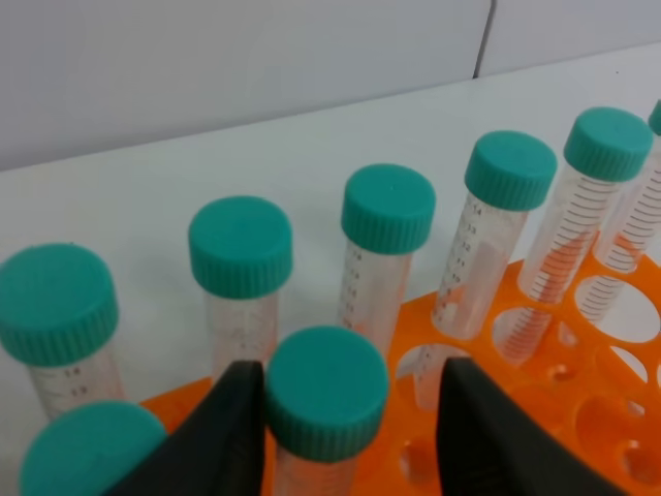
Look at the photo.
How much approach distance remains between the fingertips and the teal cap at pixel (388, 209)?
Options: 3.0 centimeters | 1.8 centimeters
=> 3.0 centimeters
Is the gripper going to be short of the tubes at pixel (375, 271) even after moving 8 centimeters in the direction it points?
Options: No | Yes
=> No
